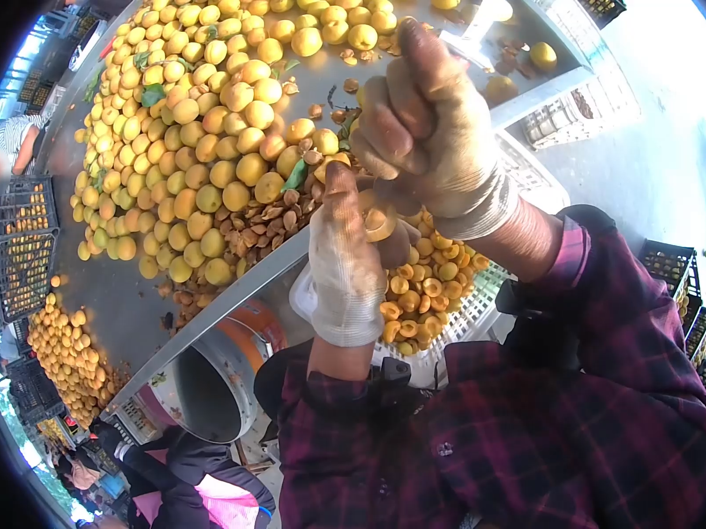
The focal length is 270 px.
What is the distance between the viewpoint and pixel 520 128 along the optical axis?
2.063ft

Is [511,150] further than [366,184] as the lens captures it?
Yes

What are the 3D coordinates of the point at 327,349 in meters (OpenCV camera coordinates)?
(-0.021, 0.069, 0.213)

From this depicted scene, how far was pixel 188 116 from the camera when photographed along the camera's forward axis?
1.043 feet

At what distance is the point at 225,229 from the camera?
13.62 inches

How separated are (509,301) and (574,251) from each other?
0.093 meters

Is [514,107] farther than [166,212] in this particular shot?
No

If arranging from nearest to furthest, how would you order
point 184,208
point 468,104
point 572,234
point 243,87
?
1. point 468,104
2. point 572,234
3. point 243,87
4. point 184,208

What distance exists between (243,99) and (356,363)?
0.361 meters

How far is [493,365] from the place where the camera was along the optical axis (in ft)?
1.105

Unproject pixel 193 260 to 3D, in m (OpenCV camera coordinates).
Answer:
(-0.237, -0.004, 0.352)

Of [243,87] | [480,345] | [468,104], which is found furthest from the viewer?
[480,345]

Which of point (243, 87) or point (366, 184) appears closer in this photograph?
point (366, 184)

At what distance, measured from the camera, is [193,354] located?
576mm

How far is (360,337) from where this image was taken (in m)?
0.205

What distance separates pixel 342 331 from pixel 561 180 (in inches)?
33.98

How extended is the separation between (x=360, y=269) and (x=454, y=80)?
134 mm

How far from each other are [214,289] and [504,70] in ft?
1.833

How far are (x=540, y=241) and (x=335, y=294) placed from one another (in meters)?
0.153

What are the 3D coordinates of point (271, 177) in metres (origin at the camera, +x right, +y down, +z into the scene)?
(-0.101, -0.105, 0.309)

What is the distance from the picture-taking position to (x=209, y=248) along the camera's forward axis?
34.5 centimetres

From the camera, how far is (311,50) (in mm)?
299

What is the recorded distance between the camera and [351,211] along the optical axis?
0.184m
